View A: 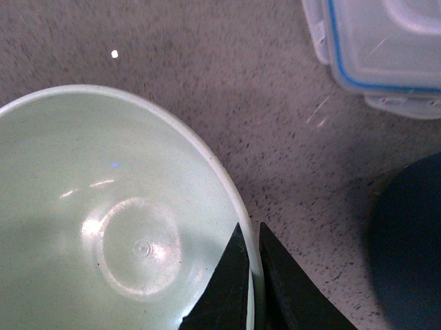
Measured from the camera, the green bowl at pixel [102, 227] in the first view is 14.8cm away.
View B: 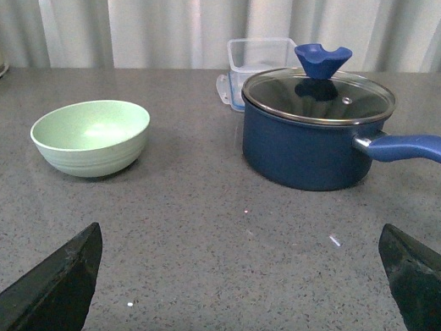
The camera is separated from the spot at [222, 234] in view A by 12.2cm.
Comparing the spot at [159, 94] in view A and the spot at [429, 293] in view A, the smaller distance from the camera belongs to the spot at [429, 293] in view A.
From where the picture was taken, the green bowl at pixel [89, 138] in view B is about 44.0cm away.
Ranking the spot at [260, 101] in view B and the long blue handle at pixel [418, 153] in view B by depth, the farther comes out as the spot at [260, 101] in view B.
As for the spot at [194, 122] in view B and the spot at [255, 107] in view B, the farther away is the spot at [194, 122] in view B.
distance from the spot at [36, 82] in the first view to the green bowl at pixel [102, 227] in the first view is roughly 12.0cm
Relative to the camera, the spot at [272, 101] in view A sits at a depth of 20.3cm.
